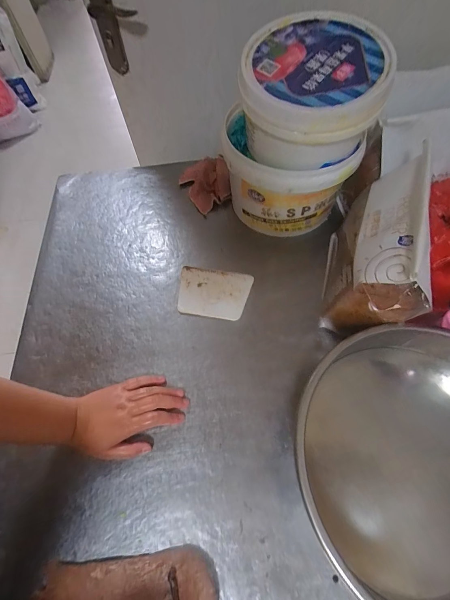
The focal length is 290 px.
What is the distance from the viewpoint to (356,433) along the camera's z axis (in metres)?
0.433

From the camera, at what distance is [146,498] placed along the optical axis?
38.8 centimetres

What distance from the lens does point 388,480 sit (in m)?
0.406

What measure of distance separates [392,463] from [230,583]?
258 millimetres

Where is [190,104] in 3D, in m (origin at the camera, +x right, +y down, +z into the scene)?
(-0.096, -0.543, 0.820)

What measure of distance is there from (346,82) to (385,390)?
0.430 metres

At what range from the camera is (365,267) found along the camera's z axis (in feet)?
1.182

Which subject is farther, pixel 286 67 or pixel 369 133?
pixel 369 133

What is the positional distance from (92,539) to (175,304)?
0.338 meters

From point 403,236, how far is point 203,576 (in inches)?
18.25

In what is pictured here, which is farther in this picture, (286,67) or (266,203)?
(266,203)

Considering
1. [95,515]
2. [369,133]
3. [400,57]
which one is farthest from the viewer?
[400,57]

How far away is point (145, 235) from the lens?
59.4 centimetres

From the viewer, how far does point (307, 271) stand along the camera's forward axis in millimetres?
540

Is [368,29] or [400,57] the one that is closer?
[368,29]

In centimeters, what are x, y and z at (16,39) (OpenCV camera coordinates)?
(-130.5, -163.2, 184.3)

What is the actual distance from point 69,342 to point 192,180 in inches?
16.06

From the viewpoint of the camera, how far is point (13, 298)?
56.25 inches

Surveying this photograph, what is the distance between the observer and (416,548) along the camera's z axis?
0.368 meters

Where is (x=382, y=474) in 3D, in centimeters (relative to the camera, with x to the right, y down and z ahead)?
(21.9, 24.2, 40.9)

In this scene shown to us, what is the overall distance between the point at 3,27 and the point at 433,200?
2448 millimetres

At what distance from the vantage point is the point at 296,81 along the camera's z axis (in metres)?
0.382

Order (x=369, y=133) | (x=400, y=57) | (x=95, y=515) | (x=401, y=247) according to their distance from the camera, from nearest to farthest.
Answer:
(x=401, y=247) → (x=95, y=515) → (x=369, y=133) → (x=400, y=57)
